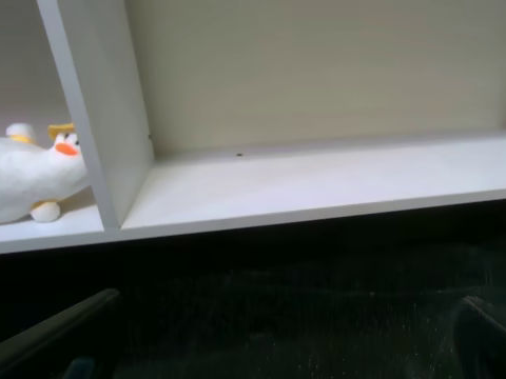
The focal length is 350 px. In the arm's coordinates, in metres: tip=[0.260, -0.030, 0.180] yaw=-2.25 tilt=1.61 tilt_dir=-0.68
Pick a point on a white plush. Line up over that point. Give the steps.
White plush: pixel (18, 180)
Going straight down, the gripper lands: below the picture
Gap right in the picture ≈ -0.232 m
Gap up in the picture ≈ 0.181 m
Picture right, in the arm's axes = (cos(yaw), sin(yaw)) = (cos(-2.25), sin(-2.25)) = (-0.628, -0.778)
Picture up, in the arm's axes = (-sin(yaw), cos(yaw)) = (0.778, -0.628)
Move = gap right * picture right + gap up * picture up = -0.232 * (-0.628, -0.778) + 0.181 * (0.778, -0.628) = (0.287, 0.067) m
Goal = tip + move = (0.260, -0.030) + (0.287, 0.067) = (0.547, 0.037) m
Length of the move = sqrt(0.287^2 + 0.067^2) = 0.295 m
Lined up before the move (within 0.02 m)? 0.295 >= 0.02, so no
